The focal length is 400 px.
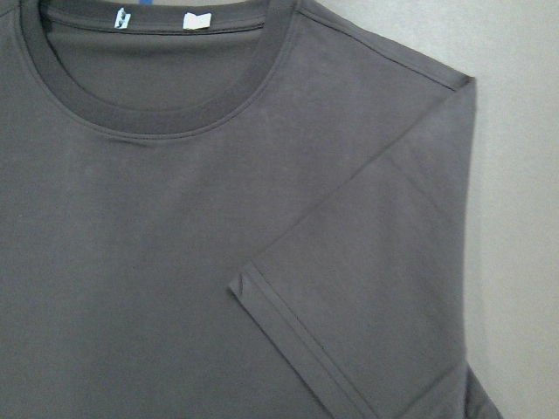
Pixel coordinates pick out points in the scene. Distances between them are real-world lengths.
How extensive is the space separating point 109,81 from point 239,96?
9.4 cm

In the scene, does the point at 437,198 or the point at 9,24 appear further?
the point at 9,24

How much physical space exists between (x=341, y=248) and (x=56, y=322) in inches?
7.69

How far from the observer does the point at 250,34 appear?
0.287 metres

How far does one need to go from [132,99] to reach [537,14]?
292mm

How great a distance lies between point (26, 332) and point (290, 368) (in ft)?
0.578

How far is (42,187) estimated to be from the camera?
27.9cm

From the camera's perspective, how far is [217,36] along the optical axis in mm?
287

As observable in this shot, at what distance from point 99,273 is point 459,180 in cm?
25.1

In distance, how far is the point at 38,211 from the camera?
0.278 metres

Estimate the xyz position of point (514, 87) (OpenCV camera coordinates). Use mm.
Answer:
(161, -83, 278)

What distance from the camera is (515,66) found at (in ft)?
0.916

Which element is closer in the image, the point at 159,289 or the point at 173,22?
the point at 159,289

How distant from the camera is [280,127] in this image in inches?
11.00

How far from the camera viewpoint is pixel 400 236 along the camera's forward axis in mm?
269

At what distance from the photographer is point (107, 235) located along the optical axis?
274mm

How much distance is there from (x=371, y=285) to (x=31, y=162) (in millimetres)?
248

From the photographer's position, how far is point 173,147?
0.918 feet

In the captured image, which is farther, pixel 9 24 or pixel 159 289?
pixel 9 24

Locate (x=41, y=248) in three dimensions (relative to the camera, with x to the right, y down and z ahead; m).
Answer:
(-0.163, 0.027, 0.275)

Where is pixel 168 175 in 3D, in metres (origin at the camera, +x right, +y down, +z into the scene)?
(-0.077, -0.023, 0.278)
